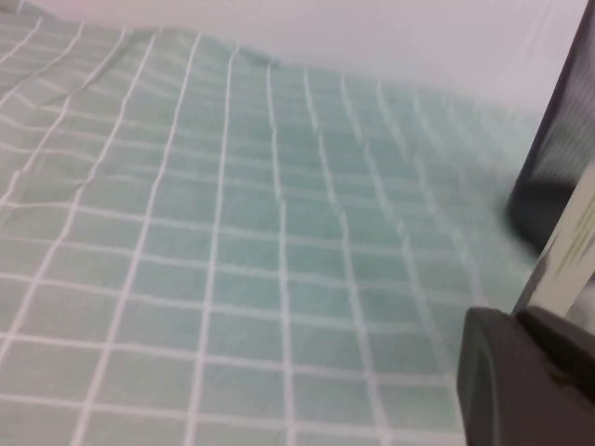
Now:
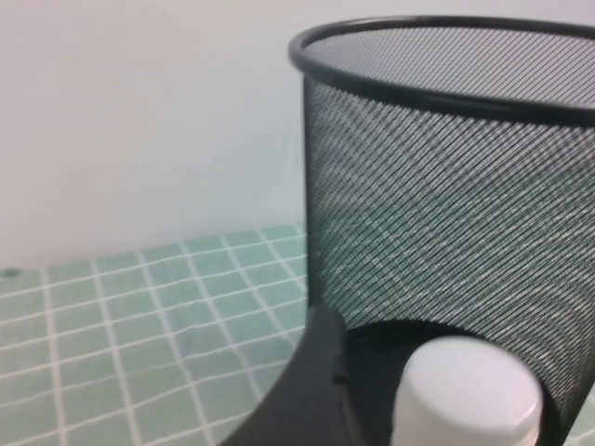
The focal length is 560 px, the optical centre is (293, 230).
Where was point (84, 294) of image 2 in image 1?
[330, 93]
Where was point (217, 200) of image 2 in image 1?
[450, 63]
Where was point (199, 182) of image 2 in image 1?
[443, 41]
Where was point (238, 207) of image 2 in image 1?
[464, 77]
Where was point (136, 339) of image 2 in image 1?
[370, 128]
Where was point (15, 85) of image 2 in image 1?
out of view
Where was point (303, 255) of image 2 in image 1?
[511, 130]
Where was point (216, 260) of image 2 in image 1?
[434, 109]
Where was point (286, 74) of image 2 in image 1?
out of view
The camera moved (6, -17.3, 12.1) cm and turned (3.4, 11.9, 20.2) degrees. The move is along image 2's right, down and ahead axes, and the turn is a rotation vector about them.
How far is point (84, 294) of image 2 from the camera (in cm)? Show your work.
Same point in image 1: (330, 93)
Lens distortion: small
Corrected for the turn = (330, 93) rotated by (-3.4, -11.9, -20.2) degrees = (171, 141)
Disparity in y = 141 - 294 = -153 px
Pixels from centre = 141 - 230 = -89 px
Depth = (focal length * move down - pixels from centre * move ahead) / disparity = (560 * (-17.3) - (-89) * 12.1) / (-153) = (-9688 - (-1076.9)) / (-153) = -8611.1 / (-153) = 56.3 cm
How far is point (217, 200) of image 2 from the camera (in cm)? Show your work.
Same point in image 1: (450, 63)
Lens distortion: small
Corrected for the turn = (450, 63) rotated by (-3.4, -11.9, -20.2) degrees = (272, 80)
Disparity in y = 80 - 200 = -120 px
Pixels from centre = 80 - 230 = -150 px
Depth = (focal length * move down - pixels from centre * move ahead) / disparity = (560 * (-17.3) - (-150) * 12.1) / (-120) = (-9688 - (-1815)) / (-120) = -7873 / (-120) = 65.6 cm
